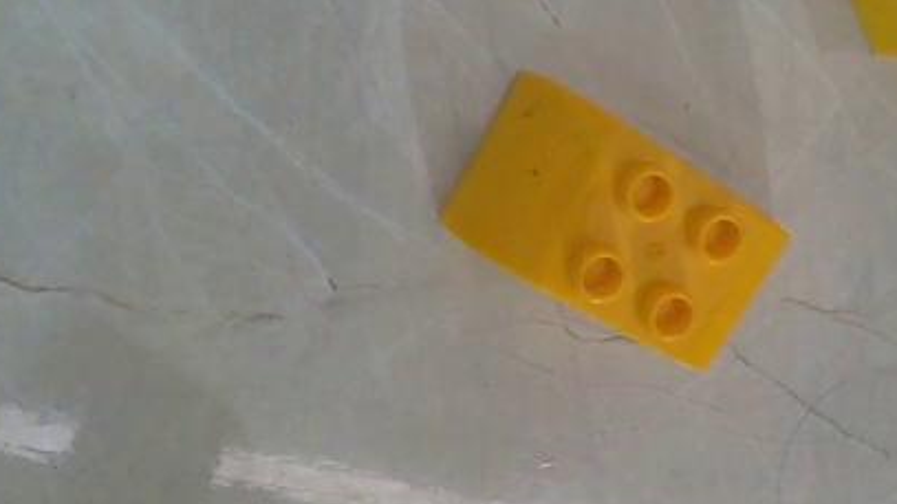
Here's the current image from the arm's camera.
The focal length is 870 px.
How wide do my fingers need to spread to hold the yellow brick in m?
Answer: about 0.031 meters
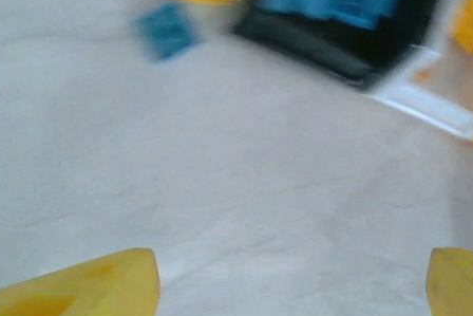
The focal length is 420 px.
How wide do my fingers need to spread to hold the blue lego in m?
Answer: about 0.032 meters
